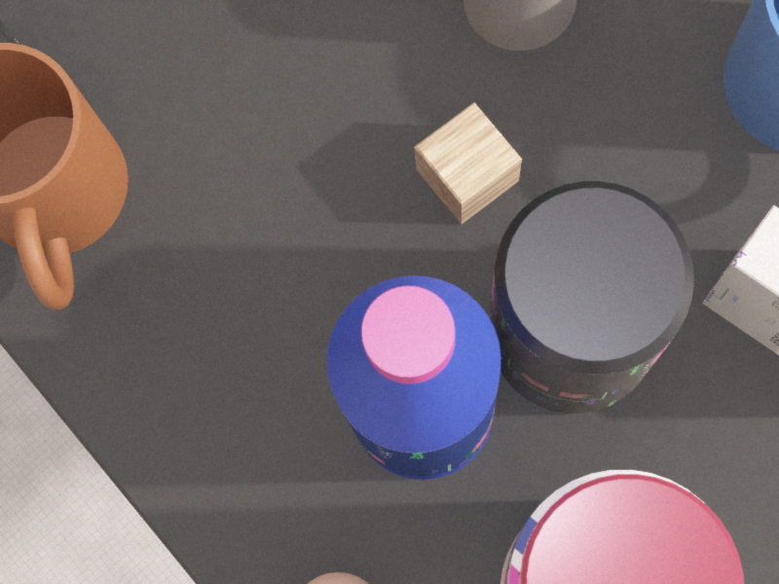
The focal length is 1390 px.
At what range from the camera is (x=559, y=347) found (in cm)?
50.7

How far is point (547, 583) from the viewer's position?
458mm

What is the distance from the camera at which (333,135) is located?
64.6 centimetres

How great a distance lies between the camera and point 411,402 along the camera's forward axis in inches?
18.62

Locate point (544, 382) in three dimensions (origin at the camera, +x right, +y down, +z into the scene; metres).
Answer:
(0.062, 0.036, 0.549)

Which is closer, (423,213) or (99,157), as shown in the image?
(99,157)

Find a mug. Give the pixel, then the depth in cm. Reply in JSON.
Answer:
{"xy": [69, 188], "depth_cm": 57.9}

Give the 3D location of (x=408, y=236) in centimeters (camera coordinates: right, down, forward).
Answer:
(0.9, -2.6, 63.4)

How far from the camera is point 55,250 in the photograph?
2.017ft

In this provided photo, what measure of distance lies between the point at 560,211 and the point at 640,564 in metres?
0.136

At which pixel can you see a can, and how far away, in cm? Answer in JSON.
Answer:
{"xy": [587, 294], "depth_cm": 51.1}

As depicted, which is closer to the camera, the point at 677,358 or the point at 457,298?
the point at 457,298

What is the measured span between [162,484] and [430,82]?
8.75 inches

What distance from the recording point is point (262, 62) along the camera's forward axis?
0.657 m

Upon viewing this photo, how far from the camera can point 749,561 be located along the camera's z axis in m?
0.593

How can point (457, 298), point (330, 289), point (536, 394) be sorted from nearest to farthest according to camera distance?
point (457, 298) < point (536, 394) < point (330, 289)

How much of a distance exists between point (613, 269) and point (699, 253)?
0.414 feet

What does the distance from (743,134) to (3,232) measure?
33.6cm

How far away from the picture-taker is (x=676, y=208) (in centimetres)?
63.0
